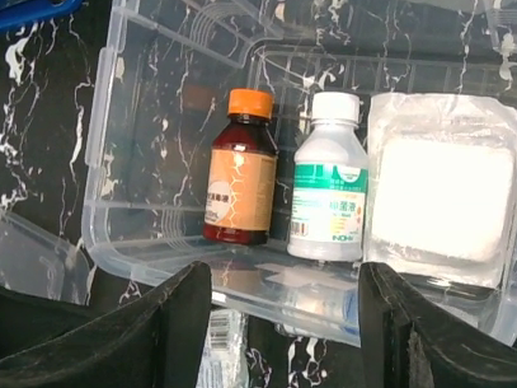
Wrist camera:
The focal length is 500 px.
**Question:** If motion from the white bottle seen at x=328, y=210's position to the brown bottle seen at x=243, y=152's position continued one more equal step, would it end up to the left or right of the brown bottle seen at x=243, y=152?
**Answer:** left

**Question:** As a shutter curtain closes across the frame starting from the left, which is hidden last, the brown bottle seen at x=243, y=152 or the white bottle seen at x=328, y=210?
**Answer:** the white bottle

